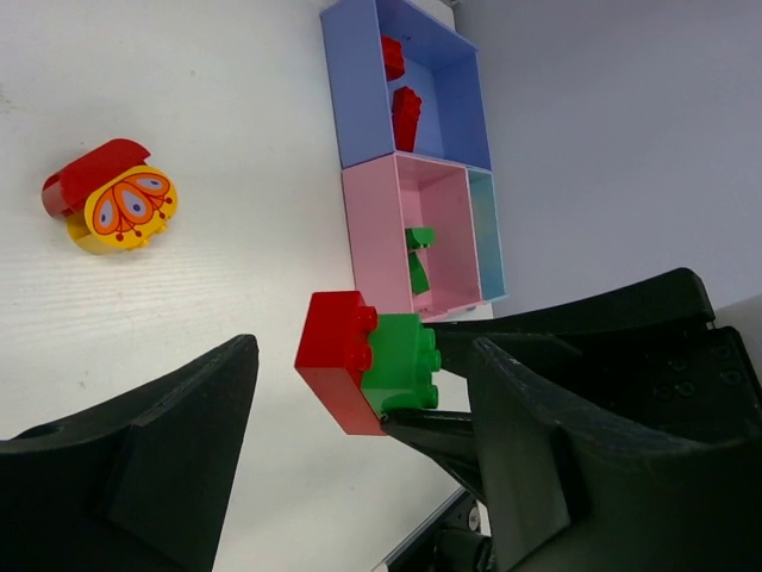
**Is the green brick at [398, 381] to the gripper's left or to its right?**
Right, I think.

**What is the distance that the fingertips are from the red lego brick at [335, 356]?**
Close to 1 centimeter.

